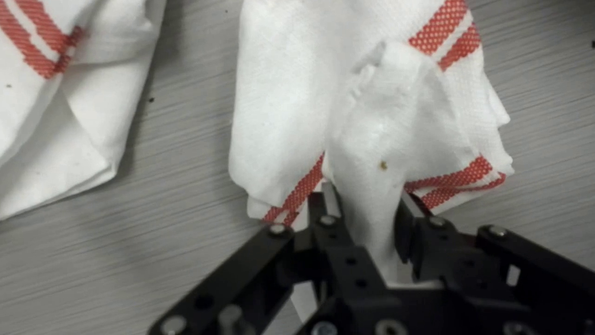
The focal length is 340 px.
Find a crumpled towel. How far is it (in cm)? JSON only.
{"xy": [372, 107], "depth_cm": 13.7}
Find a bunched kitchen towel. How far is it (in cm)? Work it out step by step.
Position in the image: (288, 102)
Endpoints: (230, 143), (502, 143)
Size in the image = 502 − 230 = 272 px
Actual size ≈ 12.4 cm
Distance from the camera = focal length × actual size / size in the image = 340 × 12.4 / 272 = 15.5 cm
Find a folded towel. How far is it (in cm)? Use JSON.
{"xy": [70, 107], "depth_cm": 16.6}
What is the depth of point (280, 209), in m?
0.173
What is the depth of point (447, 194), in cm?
17.2
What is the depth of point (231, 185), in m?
0.192
